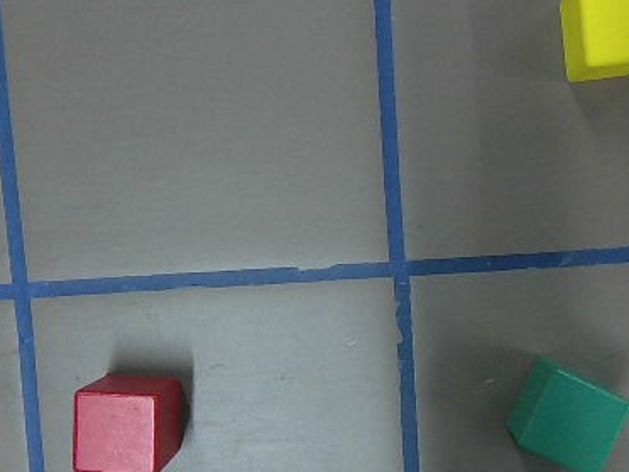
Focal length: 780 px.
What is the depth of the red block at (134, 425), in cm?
47.7
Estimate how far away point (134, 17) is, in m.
0.478
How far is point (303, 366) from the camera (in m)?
0.494
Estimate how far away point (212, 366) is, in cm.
49.6
